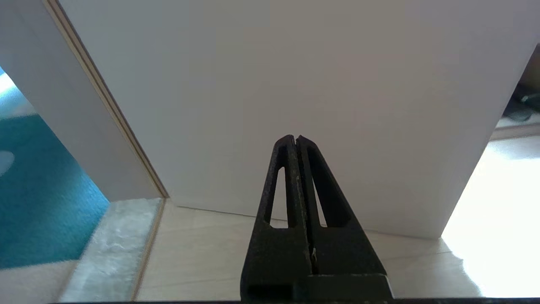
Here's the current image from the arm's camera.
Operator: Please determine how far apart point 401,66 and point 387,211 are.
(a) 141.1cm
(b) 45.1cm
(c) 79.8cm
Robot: (b) 45.1cm
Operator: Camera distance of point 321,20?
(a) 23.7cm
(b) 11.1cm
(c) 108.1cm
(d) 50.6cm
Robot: (d) 50.6cm
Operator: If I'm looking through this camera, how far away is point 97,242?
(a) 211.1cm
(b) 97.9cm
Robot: (b) 97.9cm
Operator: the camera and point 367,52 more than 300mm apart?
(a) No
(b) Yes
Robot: (b) Yes
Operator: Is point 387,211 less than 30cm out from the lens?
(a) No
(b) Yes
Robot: (a) No
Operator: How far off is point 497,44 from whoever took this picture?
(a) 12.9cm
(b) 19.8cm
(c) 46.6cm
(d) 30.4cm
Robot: (c) 46.6cm
